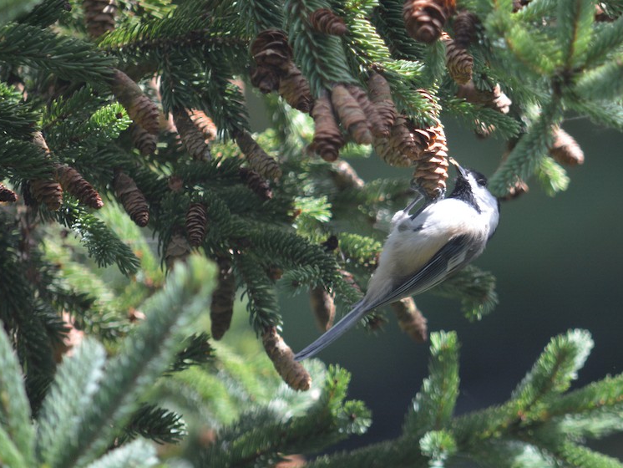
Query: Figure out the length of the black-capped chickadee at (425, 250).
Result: Probably 11.8 centimetres.
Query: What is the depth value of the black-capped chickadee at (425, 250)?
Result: Depth: 55.2 centimetres.
